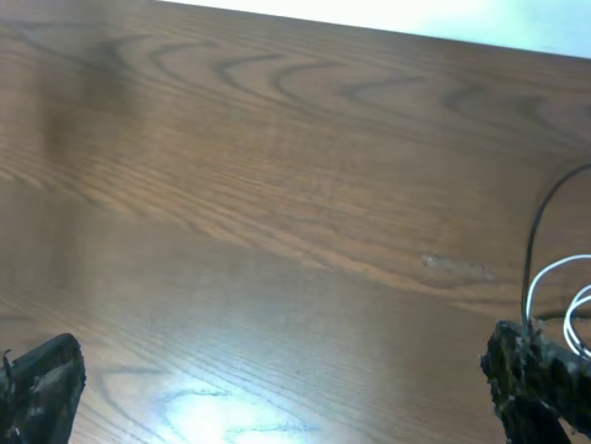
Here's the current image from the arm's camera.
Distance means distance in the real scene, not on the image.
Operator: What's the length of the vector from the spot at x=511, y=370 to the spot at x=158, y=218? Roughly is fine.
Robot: About 53 centimetres
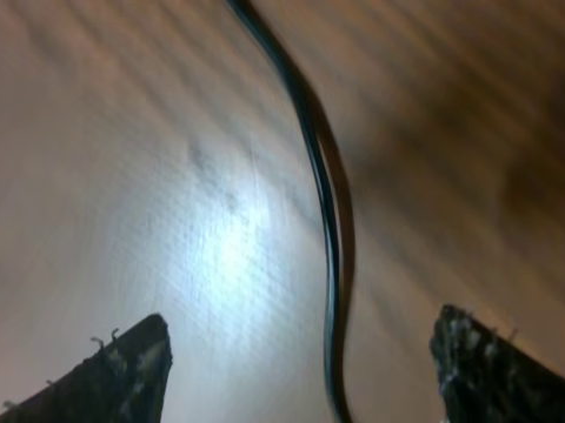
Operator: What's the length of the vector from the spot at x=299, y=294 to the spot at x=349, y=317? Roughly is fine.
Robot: About 2 centimetres
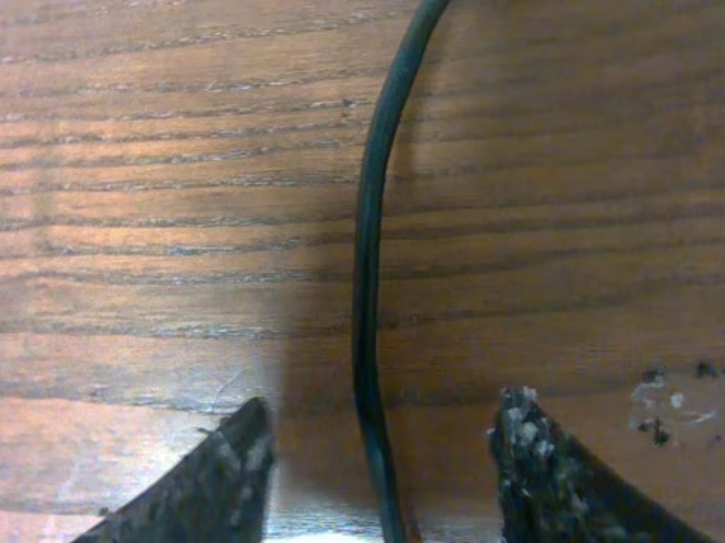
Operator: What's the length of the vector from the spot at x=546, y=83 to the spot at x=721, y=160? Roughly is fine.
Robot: About 4 centimetres
